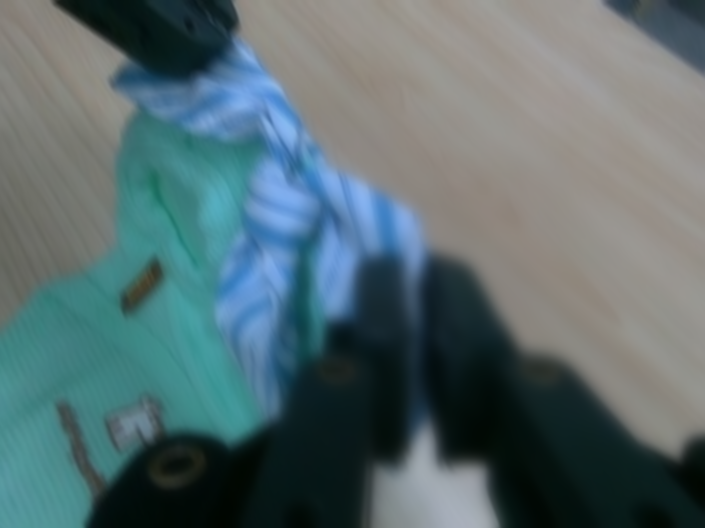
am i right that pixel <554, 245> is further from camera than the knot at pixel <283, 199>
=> yes
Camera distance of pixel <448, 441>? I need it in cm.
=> 7.7 centimeters
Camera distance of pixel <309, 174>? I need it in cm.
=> 10.0 centimeters
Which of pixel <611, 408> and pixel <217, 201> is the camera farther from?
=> pixel <611, 408>
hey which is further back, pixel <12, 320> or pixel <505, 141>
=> pixel <505, 141>
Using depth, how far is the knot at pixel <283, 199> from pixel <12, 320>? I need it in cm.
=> 19.9 centimeters
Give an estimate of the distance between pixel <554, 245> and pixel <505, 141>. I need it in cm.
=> 7.1 centimeters
